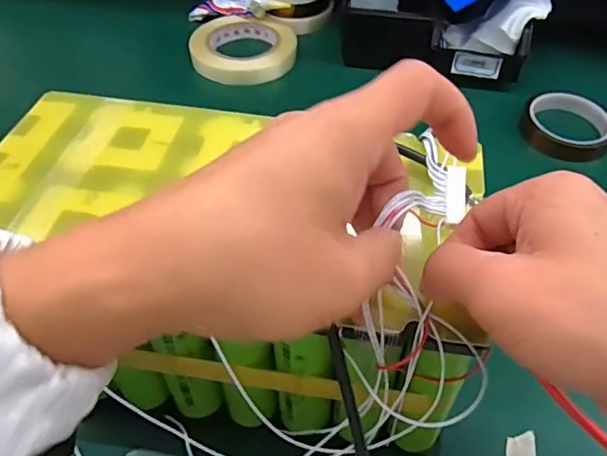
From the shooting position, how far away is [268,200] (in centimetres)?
15.6

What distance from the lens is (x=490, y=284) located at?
17.3 cm

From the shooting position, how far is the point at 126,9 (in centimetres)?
85.9

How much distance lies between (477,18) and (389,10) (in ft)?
0.399

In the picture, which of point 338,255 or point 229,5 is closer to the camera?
point 338,255

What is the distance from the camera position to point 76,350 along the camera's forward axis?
0.158m

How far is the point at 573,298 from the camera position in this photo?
159mm

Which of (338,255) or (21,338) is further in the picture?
(338,255)

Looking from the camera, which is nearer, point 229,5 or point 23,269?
point 23,269

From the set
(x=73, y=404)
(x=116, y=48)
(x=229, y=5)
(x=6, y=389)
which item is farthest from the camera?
(x=116, y=48)

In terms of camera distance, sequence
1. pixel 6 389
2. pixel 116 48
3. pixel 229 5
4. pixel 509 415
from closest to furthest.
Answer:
1. pixel 6 389
2. pixel 509 415
3. pixel 229 5
4. pixel 116 48

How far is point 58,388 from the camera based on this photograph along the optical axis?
0.153 metres

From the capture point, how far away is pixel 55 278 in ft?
0.484

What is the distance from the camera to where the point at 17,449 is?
147 millimetres

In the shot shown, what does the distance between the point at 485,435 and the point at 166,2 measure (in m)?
0.811

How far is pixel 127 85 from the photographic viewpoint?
0.911 m

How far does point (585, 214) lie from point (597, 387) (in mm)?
55

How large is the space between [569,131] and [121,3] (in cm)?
69.7

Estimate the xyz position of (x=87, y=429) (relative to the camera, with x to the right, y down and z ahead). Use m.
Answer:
(-0.124, 0.115, 0.335)

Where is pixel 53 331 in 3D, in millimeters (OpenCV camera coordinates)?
(-64, 26, 149)

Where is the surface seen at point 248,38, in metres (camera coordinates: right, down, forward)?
(-0.066, -0.240, 0.664)

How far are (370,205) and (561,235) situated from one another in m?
0.084

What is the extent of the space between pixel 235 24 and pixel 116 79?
338mm
